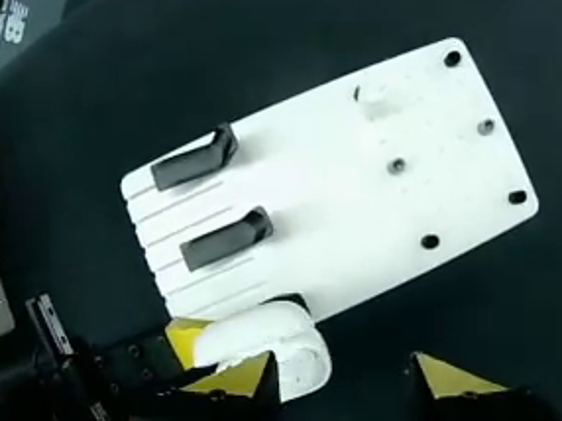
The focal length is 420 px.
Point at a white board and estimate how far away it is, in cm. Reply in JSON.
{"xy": [395, 154], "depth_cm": 30.7}
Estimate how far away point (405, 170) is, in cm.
30.7
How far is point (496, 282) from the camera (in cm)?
31.3
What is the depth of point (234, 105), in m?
0.309
